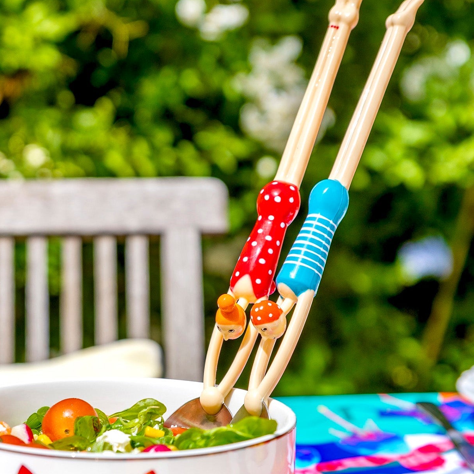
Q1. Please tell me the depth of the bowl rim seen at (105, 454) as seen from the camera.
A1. 56.7 centimetres.

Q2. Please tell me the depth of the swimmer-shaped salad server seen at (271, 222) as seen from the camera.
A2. 64.2 centimetres.

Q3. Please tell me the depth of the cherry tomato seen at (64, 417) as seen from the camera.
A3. 64.3 centimetres.

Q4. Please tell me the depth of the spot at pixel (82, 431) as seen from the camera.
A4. 62.5 centimetres.

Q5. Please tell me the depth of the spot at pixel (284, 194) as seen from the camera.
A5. 64.6 centimetres.

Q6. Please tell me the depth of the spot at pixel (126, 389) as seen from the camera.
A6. 69.9 centimetres.

